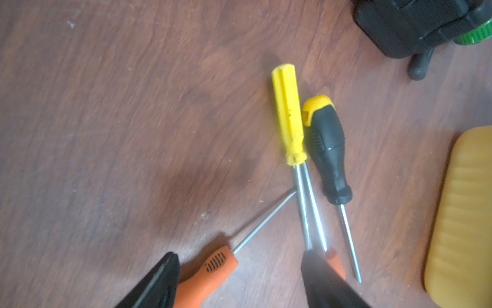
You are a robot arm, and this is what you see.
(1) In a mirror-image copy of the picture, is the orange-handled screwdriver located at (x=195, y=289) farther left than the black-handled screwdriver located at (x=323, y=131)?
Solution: No.
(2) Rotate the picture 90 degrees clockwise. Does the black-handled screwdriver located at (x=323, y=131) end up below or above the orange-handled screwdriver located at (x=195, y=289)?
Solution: Below.
